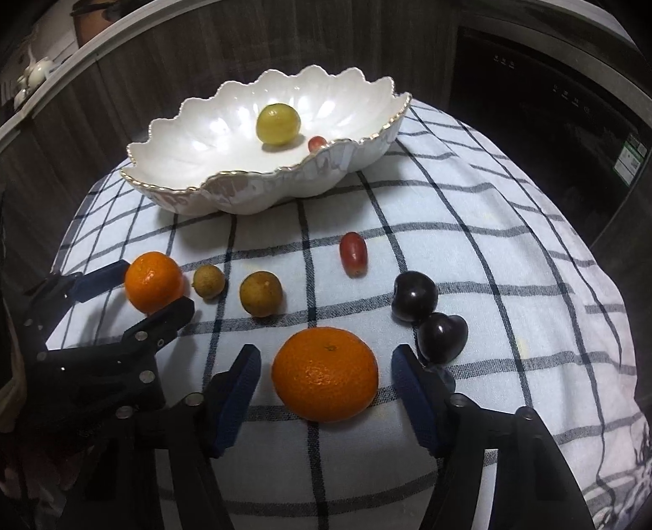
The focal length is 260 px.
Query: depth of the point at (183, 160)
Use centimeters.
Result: 24.9
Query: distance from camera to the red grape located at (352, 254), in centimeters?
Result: 15.7
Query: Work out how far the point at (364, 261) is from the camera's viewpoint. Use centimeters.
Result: 15.7
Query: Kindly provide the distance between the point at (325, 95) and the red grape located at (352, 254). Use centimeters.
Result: 24.6
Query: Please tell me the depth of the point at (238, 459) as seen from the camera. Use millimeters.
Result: 98
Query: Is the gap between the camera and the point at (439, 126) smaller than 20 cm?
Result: no
